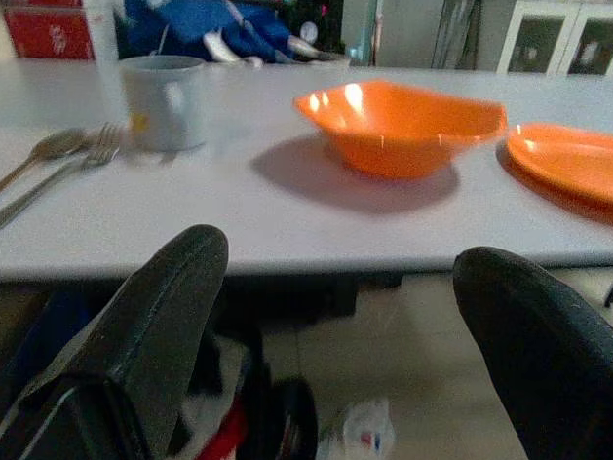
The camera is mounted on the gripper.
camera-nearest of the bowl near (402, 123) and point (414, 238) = point (414, 238)
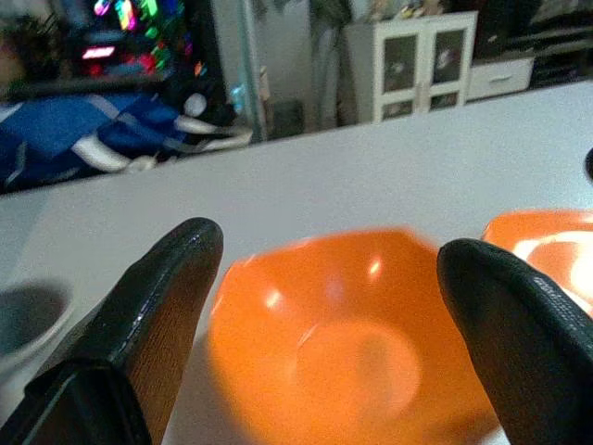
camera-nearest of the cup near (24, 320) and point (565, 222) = the cup near (24, 320)
